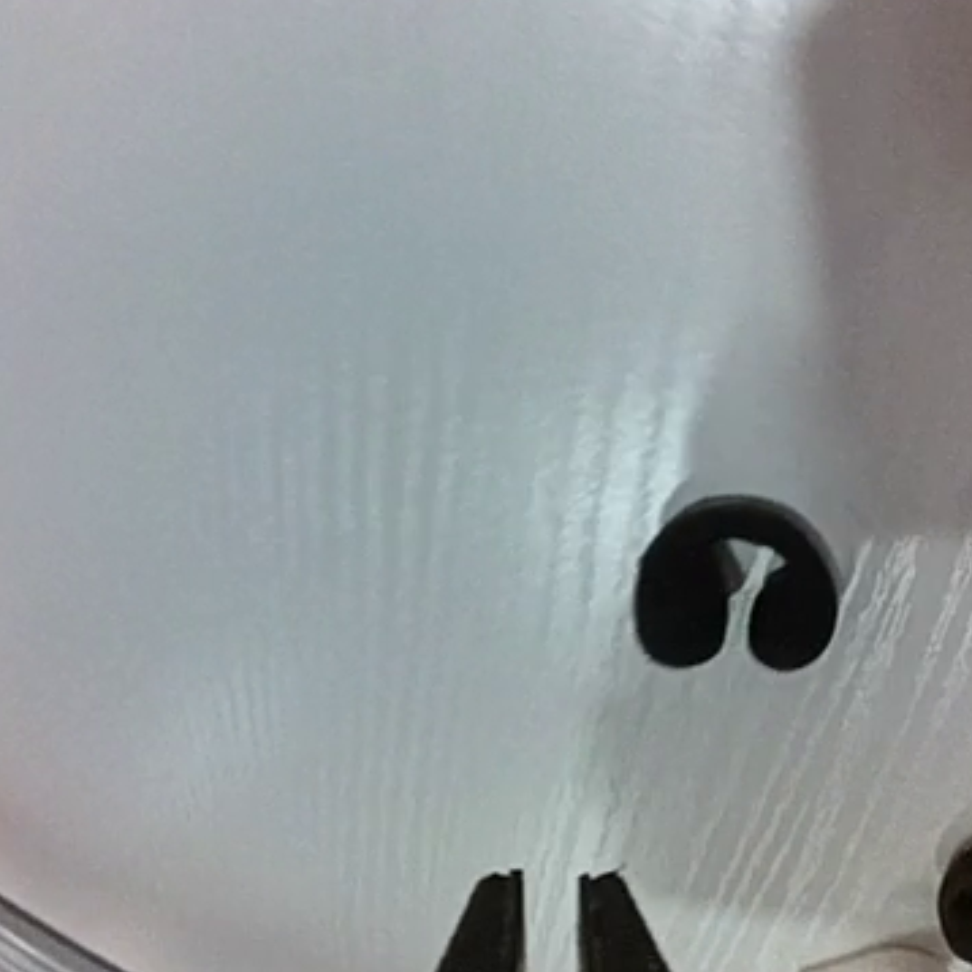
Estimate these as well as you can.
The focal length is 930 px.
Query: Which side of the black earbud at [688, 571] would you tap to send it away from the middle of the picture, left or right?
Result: left
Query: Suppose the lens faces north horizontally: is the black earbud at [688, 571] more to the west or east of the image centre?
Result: east
